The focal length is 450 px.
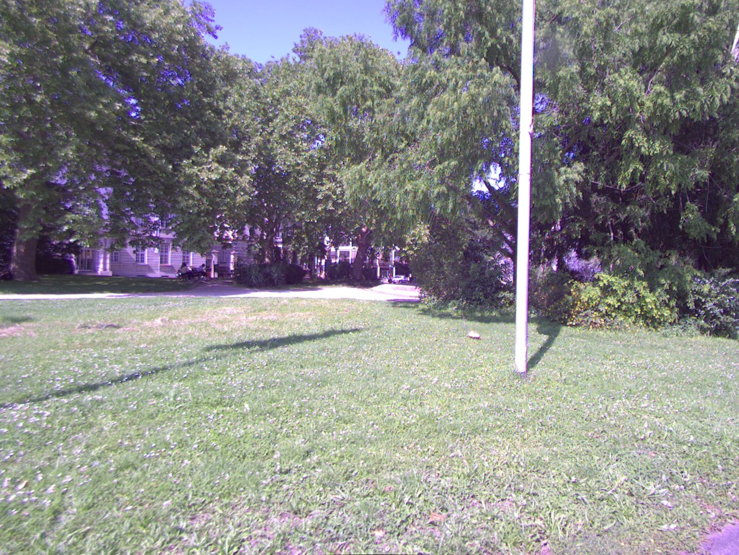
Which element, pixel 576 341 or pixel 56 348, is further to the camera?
pixel 576 341

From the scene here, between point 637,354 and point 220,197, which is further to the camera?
point 220,197

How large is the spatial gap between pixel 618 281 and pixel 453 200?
15.0ft

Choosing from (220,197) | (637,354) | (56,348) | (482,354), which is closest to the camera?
(56,348)

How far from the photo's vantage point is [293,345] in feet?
22.7

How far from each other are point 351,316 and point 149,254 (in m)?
57.8

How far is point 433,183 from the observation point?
996 cm

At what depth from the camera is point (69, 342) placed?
620 centimetres

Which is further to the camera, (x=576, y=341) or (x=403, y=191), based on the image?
(x=403, y=191)

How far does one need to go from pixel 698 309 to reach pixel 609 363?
6.30 m

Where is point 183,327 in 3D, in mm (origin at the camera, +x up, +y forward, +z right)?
(-861, 8147, -3304)

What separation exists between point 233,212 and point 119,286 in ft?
21.0

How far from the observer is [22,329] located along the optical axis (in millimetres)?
7057

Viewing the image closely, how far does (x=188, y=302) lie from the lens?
14662mm

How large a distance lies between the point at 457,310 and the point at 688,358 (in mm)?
6776

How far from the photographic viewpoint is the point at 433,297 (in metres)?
15.8

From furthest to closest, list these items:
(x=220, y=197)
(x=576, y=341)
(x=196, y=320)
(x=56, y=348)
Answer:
1. (x=220, y=197)
2. (x=196, y=320)
3. (x=576, y=341)
4. (x=56, y=348)

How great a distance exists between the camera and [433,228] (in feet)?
137

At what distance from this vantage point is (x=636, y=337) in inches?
385

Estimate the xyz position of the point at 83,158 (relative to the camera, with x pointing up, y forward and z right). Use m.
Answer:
(4.78, 19.28, -11.93)

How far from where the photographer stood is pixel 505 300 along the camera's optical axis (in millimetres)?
13882

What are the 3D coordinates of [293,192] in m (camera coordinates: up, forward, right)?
(7.26, 40.54, -6.67)

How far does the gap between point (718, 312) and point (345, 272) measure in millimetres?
34213
